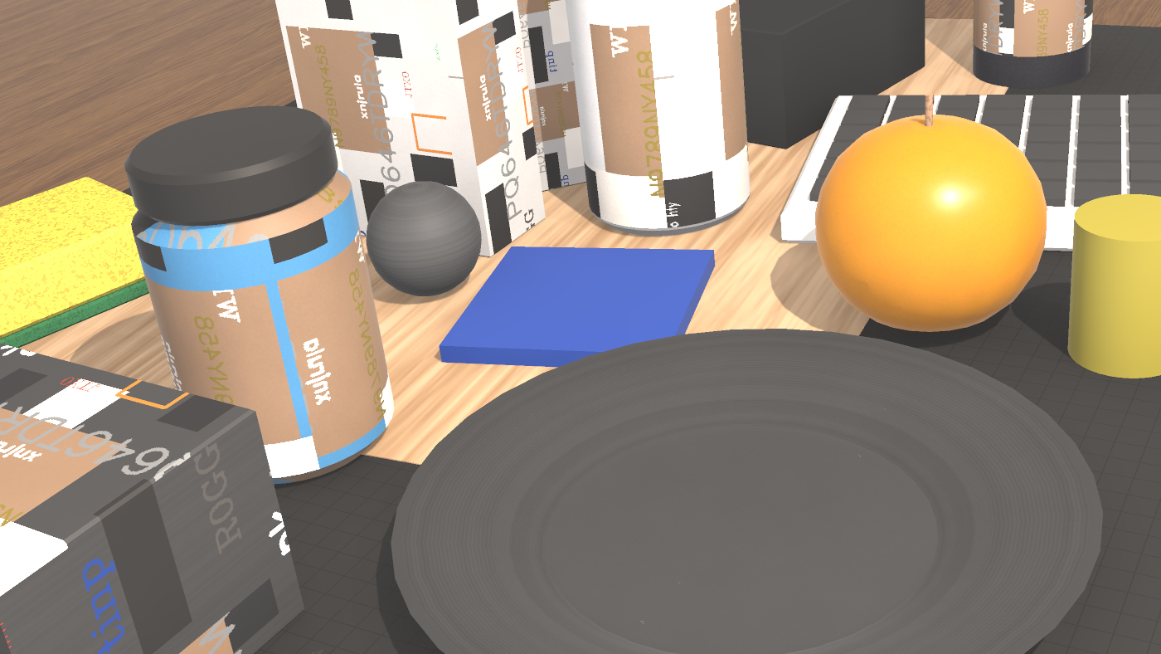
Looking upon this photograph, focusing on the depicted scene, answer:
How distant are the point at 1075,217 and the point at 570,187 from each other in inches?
9.66

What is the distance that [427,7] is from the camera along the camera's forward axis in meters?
0.534

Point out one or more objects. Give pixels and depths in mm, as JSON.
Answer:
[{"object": "ball", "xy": [424, 238], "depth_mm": 523}, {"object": "plate", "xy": [750, 506], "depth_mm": 400}]

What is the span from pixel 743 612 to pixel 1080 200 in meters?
0.242

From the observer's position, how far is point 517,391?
44.7 cm

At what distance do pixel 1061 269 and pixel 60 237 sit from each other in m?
0.372

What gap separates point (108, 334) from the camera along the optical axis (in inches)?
21.70

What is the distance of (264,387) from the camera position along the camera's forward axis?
42.2 centimetres

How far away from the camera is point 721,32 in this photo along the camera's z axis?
1.786 ft

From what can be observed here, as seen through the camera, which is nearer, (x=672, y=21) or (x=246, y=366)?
(x=246, y=366)

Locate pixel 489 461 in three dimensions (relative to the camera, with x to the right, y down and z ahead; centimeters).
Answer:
(-2.6, 3.8, 41.9)

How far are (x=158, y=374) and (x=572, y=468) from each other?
6.95 inches

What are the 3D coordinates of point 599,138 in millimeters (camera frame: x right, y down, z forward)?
(7, -73, 565)

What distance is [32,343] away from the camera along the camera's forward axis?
0.552m

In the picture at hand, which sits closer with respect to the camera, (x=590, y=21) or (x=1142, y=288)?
(x=1142, y=288)

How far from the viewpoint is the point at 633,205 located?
0.568 m

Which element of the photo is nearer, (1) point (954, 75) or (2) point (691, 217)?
(2) point (691, 217)

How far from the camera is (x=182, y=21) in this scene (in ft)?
12.574
